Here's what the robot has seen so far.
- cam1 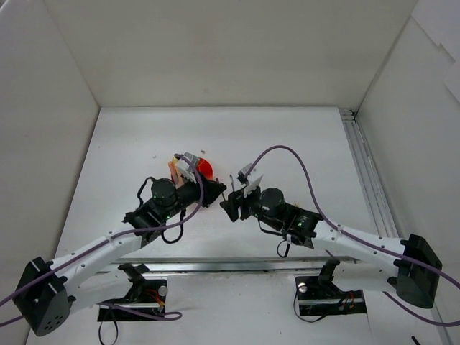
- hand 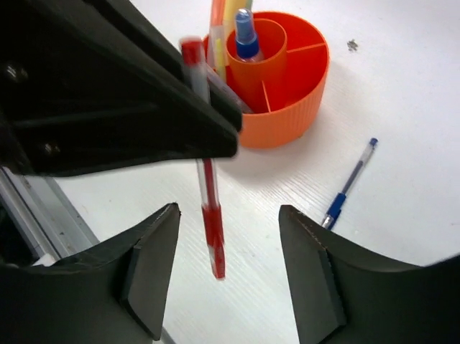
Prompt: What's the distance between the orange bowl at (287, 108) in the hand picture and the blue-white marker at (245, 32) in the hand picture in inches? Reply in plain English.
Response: Approximately 3.1 in.

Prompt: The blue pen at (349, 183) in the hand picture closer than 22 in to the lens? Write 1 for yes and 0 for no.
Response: 1

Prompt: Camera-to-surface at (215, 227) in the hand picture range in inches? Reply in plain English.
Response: I'd say 6.0 in.

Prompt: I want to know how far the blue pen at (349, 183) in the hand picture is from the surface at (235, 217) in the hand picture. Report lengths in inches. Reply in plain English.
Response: roughly 5.4 in

